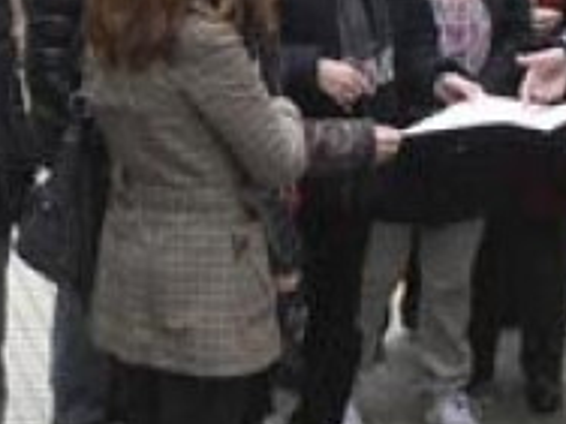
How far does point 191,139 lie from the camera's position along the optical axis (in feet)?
19.1

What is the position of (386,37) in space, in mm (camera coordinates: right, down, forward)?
(235, -397, 7038)

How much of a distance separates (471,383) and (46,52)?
2.20 m

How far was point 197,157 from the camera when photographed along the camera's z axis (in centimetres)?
584

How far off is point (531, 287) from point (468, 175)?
31.5 inches

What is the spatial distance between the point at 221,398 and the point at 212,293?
258 millimetres

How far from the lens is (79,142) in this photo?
6.14 metres

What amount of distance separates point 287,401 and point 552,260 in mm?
793

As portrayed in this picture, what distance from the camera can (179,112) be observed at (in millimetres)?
5794

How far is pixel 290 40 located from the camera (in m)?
6.83

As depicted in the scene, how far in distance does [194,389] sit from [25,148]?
910 mm

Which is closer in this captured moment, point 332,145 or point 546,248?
point 332,145

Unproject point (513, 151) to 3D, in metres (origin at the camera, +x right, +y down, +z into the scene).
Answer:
(0.54, -0.14, 7.30)

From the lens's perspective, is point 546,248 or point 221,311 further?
point 546,248

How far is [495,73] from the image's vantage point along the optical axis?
7.50 m

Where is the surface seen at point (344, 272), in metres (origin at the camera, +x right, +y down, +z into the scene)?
(0.15, 0.14, 7.34)

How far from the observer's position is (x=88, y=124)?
6097mm

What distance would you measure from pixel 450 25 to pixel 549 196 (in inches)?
19.8

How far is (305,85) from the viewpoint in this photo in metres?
6.79

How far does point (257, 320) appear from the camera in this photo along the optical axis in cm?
595
